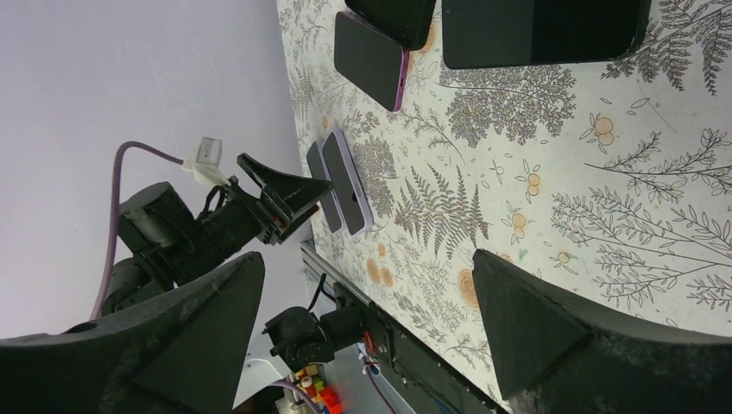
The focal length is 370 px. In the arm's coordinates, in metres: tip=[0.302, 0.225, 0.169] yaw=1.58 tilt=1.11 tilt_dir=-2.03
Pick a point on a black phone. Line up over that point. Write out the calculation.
Black phone: pixel (400, 17)
Where the gripper would land: (611, 181)
Gap right in the picture ≈ -0.222 m
Gap up in the picture ≈ 0.091 m
Picture right, in the arm's axes = (cos(yaw), sin(yaw)) = (cos(1.58), sin(1.58)) = (-0.009, 1.000)
Picture up, in the arm's axes = (-sin(yaw), cos(yaw)) = (-1.000, -0.009)
Move = gap right × picture right + gap up × picture up = -0.222 × (-0.009, 1.000) + 0.091 × (-1.000, -0.009) = (-0.089, -0.223) m
Target = tip + move = (0.302, 0.225) + (-0.089, -0.223) = (0.213, 0.002) m
Distance to move = √((-0.089)² + (-0.223)²) = 0.240 m
Lined up before moving (within 0.02 m)? 0.240 ≥ 0.02, so no
